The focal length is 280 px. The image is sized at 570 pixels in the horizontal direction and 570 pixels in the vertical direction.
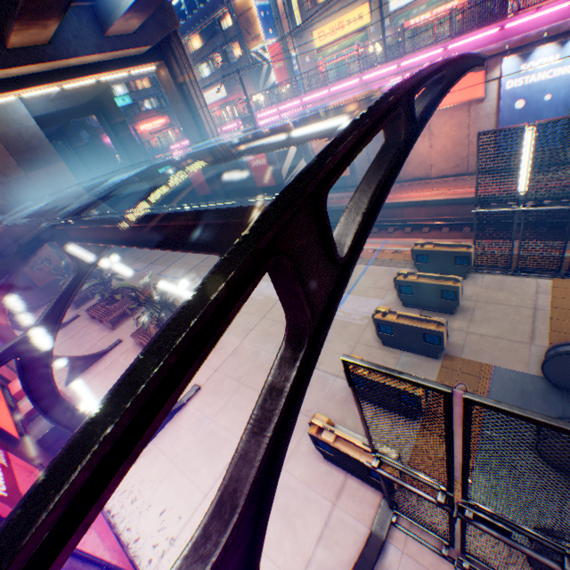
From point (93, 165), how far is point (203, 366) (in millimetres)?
44003

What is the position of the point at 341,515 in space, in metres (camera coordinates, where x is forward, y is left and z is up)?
(6.17, -1.22, -4.98)

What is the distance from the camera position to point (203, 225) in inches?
129

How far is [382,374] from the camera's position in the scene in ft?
10.3

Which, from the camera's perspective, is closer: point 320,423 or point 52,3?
point 320,423

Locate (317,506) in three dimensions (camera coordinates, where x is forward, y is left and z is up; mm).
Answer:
(6434, -734, -4996)

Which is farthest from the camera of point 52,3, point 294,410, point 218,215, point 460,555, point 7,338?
point 52,3

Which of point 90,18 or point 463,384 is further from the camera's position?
point 90,18

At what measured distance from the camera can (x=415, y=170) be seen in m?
18.8

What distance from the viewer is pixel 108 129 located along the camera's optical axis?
104 feet

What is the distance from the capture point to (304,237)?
2.54 meters

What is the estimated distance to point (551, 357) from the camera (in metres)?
6.43

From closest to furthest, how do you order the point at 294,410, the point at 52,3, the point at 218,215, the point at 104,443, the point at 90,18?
1. the point at 104,443
2. the point at 294,410
3. the point at 218,215
4. the point at 52,3
5. the point at 90,18

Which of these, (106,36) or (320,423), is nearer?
(320,423)

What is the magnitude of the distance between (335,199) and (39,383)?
19902 mm

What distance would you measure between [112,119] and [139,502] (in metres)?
36.3

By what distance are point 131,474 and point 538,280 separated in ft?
47.0

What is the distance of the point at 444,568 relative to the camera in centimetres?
508

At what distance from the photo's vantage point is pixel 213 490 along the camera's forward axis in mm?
7449

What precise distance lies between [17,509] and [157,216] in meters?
3.30

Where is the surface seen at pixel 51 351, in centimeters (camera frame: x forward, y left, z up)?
(697, 572, -162)

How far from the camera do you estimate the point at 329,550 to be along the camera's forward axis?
577cm

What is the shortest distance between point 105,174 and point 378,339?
159 feet
